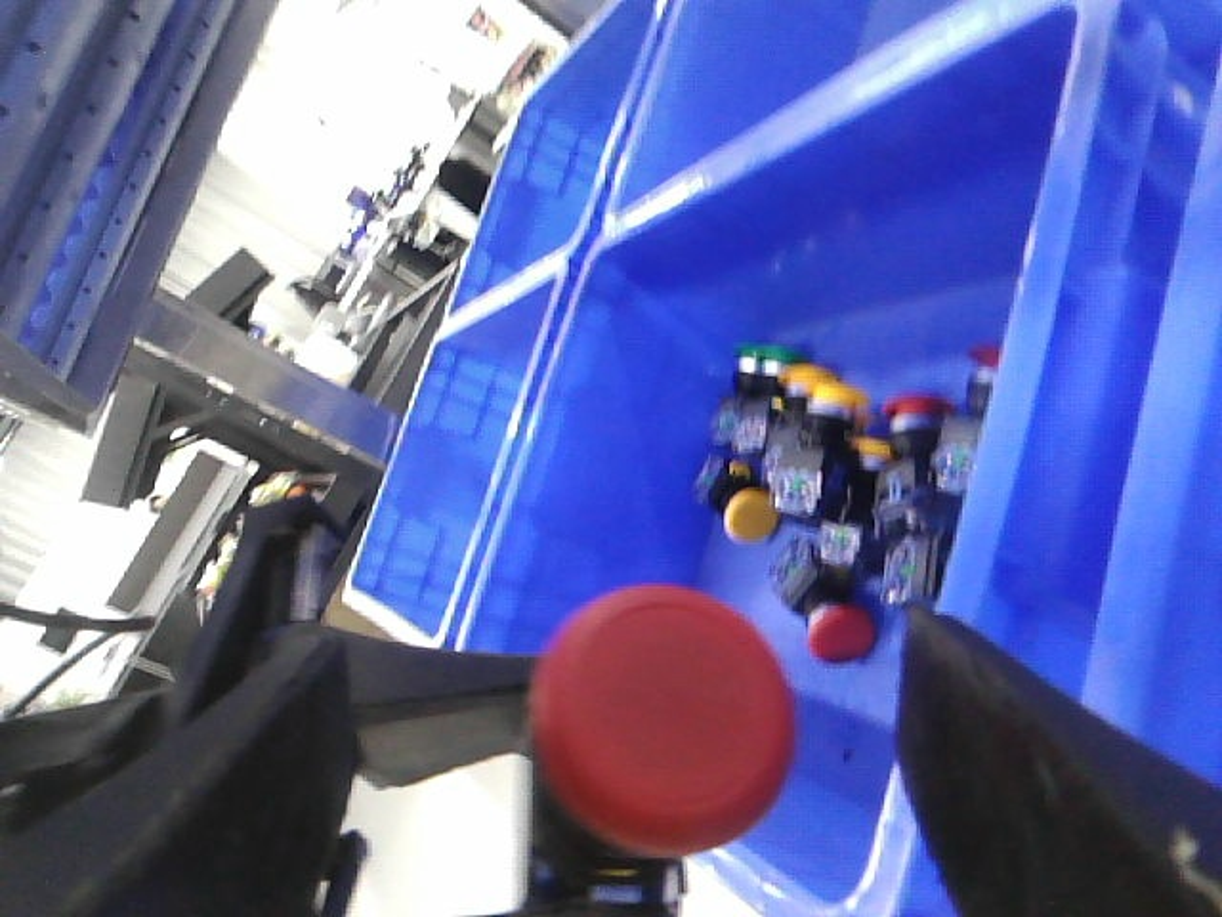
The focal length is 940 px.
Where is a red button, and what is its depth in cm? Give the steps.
Position in the image: (659, 692)
Endpoints: (662, 585), (662, 854)
Span in the image = 854 − 585 = 269 px
Real span ≈ 4.0 cm
Distance = focal length × real span / span in the image = 940 × 4.0 / 269 = 14.0 cm
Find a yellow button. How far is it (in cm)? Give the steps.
Position in the image: (749, 516)
Endpoints: (751, 488), (751, 541)
Span in the image = 541 − 488 = 53 px
Real span ≈ 3.6 cm
Distance = focal length × real span / span in the image = 940 × 3.6 / 53 = 63.8 cm
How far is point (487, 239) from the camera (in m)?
1.14
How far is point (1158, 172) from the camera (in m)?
0.30
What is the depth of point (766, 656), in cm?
14.6
